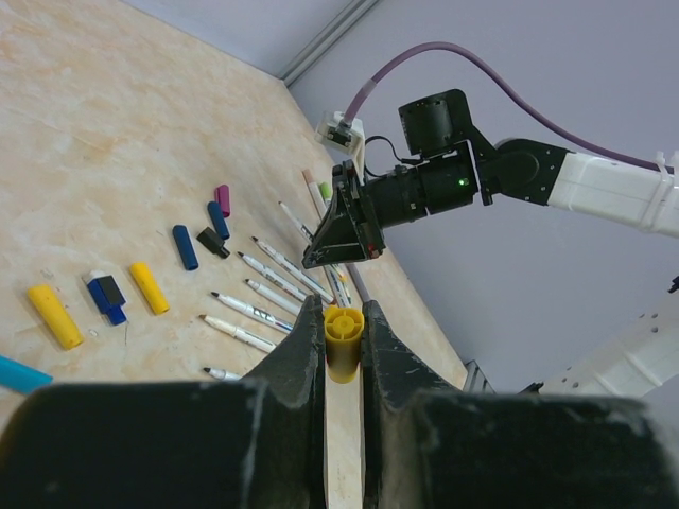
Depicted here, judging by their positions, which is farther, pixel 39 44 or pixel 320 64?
pixel 320 64

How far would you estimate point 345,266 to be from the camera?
621 millimetres

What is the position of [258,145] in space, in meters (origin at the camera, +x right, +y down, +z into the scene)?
(-0.127, -0.161, 0.609)

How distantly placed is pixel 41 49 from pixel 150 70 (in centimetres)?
13.3

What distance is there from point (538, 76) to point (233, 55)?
55.9cm

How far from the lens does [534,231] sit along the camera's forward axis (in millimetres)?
773

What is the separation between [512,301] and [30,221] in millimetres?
762

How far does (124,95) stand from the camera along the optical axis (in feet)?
1.390

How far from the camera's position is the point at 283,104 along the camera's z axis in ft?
2.622

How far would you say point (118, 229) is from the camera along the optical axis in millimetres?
324

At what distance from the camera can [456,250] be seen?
83.2cm

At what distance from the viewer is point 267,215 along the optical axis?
52.1 centimetres

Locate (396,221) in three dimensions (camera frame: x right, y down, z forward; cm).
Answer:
(5.7, -3.7, 45.7)

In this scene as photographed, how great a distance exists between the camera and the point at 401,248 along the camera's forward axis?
0.874 metres

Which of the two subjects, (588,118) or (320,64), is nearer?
(588,118)

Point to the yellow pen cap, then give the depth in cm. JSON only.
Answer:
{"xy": [342, 344], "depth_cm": 11.6}

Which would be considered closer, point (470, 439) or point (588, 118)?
point (470, 439)

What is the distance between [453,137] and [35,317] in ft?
1.242
